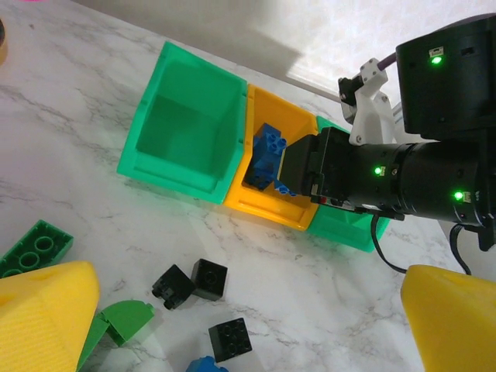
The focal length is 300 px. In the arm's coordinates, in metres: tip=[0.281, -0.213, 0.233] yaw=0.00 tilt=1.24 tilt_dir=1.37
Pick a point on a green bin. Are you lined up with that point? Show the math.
Green bin: pixel (183, 147)
Where the gripper would land if it went straight down: (115, 364)
Gap right in the image ≈ 0.019 m
Gap up in the image ≈ 0.254 m
Image right, in the arm's axes = (cos(yaw), sin(yaw)) = (cos(0.00), sin(0.00)) = (1.000, 0.000)
Image up, in the arm's axes = (-sin(yaw), cos(yaw)) = (0.000, 1.000)
Move = gap right × image right + gap up × image up = 0.019 × (1.000, 0.000) + 0.254 × (0.000, 1.000) = (0.019, 0.254) m
Target = tip + move = (0.281, -0.213) + (0.019, 0.254) = (0.300, 0.041) m
Length of the move = √(0.019² + 0.254²) = 0.255 m
Lined up (within 0.02 m)? 0.255 ≥ 0.02, so no
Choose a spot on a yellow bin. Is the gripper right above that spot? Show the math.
Yellow bin: pixel (293, 212)
Where the gripper would land if it went straight down: (115, 364)
Gap right in the image ≈ 0.163 m
Gap up in the image ≈ 0.175 m
Image right, in the arm's axes = (cos(yaw), sin(yaw)) = (cos(0.00), sin(0.00)) = (1.000, 0.000)
Image up, in the arm's axes = (-sin(yaw), cos(yaw)) = (0.000, 1.000)
Move = gap right × image right + gap up × image up = 0.163 × (1.000, 0.000) + 0.175 × (0.000, 1.000) = (0.163, 0.175) m
Target = tip + move = (0.281, -0.213) + (0.163, 0.175) = (0.444, -0.038) m
Length of the move = √(0.163² + 0.175²) = 0.239 m
Lined up (within 0.02 m)? 0.239 ≥ 0.02, so no
